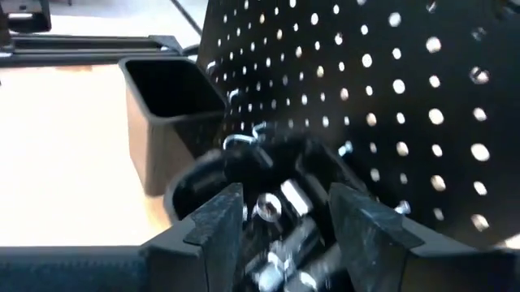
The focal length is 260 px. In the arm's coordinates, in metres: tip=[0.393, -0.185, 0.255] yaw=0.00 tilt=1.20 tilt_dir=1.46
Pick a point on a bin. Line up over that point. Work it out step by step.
Bin: at (268, 203)
Where the gripper would land: below the image
Offset right in the image ~ 0.010 m
Offset up in the image ~ 0.036 m
Image right, in the arm's axes = (cos(yaw), sin(yaw)) = (cos(0.00), sin(0.00)) = (1.000, 0.000)
Image up, in the arm's axes = (-sin(yaw), cos(yaw)) = (0.000, 1.000)
Move = offset right * image right + offset up * image up = 0.010 * (1.000, 0.000) + 0.036 * (0.000, 1.000) = (0.010, 0.036) m
Goal = tip + move = (0.393, -0.185) + (0.010, 0.036) = (0.403, -0.149) m
Distance to move = sqrt(0.010**2 + 0.036**2) = 0.037 m
Lined up to begin with (within 0.02 m)? 0.037 >= 0.02, so no
